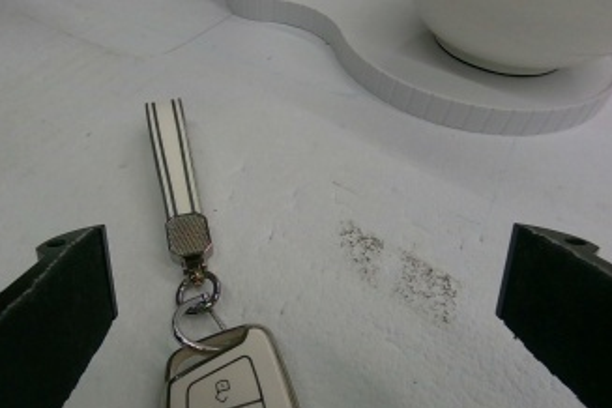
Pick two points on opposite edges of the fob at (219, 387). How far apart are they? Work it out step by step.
Actual span: about 3.5 cm
Edges: (167, 387), (291, 387)
Span in pixels = 291 - 167 = 124 px
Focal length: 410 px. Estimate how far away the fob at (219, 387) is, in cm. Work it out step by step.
Distance = focal length * actual span / span in pixels = 410 * 3.5 / 124 = 11.6 cm
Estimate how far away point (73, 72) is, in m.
0.24
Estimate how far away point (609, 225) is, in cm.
17.1
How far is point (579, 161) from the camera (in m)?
0.20
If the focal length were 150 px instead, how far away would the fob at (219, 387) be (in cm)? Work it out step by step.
Distance = focal length * actual span / span in pixels = 150 * 3.5 / 124 = 4.2 cm
